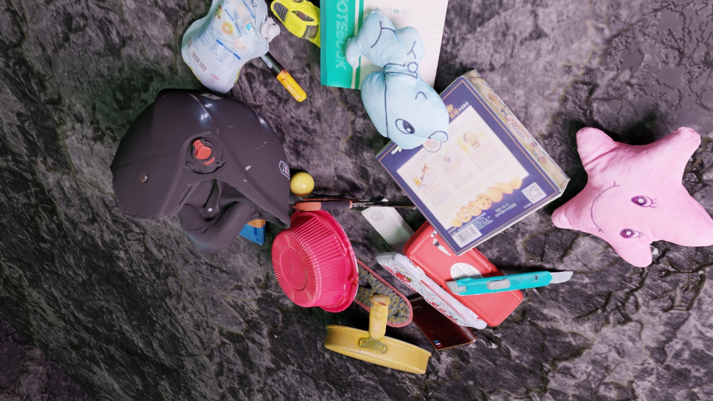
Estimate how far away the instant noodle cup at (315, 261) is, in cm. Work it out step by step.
Opposite edges: (323, 210), (323, 309)
True size across the line of sight ≈ 16.9 cm
Size in the image = 309 − 210 = 99 px
Focal length ≈ 510 px
Distance from the camera = focal length × true size ÷ size in the image = 510 × 16.9 ÷ 99 = 87.1 cm
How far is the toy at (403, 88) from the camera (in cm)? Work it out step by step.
Opposite edges: (370, 12), (421, 145)
True size across the line of sight ≈ 17.0 cm
Size in the image = √((421 − 370)² + (145 − 12)²) = 142 px
Distance from the camera = focal length × true size ÷ size in the image = 510 × 17.0 ÷ 142 = 61.1 cm
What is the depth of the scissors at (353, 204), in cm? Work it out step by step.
Opposite edges: (291, 204), (413, 204)
True size across the line of sight ≈ 18.4 cm
Size in the image = 413 − 291 = 122 px
Distance from the camera = focal length × true size ÷ size in the image = 510 × 18.4 ÷ 122 = 76.9 cm
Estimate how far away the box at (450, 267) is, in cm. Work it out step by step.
Opposite edges: (407, 241), (506, 317)
True size across the line of sight ≈ 19.3 cm
Size in the image = √((506 − 407)² + (317 − 241)²) = 125 px
Distance from the camera = focal length × true size ÷ size in the image = 510 × 19.3 ÷ 125 = 78.7 cm
